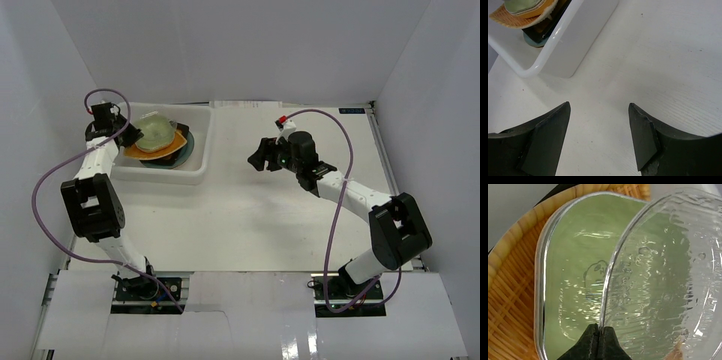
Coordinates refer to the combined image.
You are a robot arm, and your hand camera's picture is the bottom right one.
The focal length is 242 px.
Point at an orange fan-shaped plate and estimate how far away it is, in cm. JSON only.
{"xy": [492, 320], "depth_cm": 15.1}
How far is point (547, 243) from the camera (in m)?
0.155
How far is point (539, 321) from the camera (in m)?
0.153
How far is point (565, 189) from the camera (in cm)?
17.1
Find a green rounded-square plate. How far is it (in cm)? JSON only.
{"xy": [573, 271], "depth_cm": 17.5}
